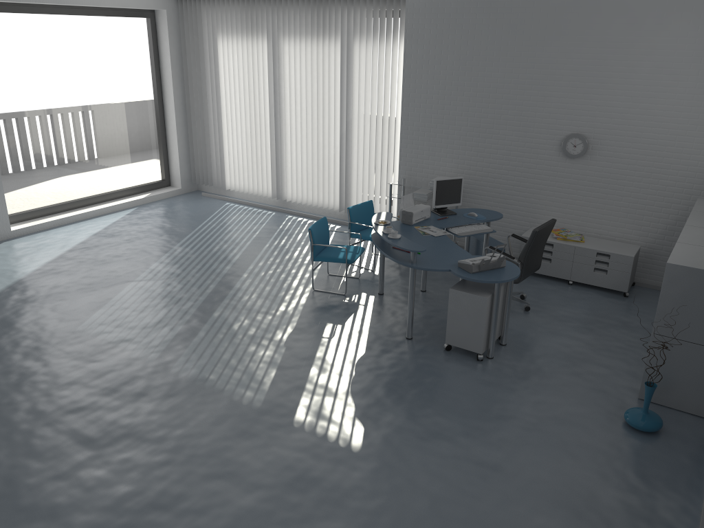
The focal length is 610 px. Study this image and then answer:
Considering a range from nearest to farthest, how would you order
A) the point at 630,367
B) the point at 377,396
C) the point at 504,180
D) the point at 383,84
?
the point at 377,396
the point at 630,367
the point at 504,180
the point at 383,84

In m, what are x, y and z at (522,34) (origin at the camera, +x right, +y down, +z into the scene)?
(1.93, -2.60, 6.93)

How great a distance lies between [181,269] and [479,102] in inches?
162

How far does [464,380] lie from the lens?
5021 millimetres

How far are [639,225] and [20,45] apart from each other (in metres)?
8.14

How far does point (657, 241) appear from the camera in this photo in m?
6.78

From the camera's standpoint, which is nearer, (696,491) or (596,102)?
(696,491)

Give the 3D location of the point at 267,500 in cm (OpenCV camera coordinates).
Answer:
(-51, 144, 369)

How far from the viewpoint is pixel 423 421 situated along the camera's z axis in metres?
4.48

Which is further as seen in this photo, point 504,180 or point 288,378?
point 504,180

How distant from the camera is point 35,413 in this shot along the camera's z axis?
450cm

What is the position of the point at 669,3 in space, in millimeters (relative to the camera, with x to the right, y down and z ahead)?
(3163, -2601, 6077)

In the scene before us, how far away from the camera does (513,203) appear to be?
24.8 ft

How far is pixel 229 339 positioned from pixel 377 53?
4.58 metres

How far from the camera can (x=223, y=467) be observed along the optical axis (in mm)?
3976

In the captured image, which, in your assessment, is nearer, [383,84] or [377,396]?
[377,396]

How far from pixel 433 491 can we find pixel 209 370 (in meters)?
2.21

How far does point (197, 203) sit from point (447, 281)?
4.90m

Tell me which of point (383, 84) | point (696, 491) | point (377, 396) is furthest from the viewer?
point (383, 84)

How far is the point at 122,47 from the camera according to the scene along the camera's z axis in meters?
9.41

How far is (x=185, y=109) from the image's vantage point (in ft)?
33.7

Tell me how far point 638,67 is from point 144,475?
19.8ft

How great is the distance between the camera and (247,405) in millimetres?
4640
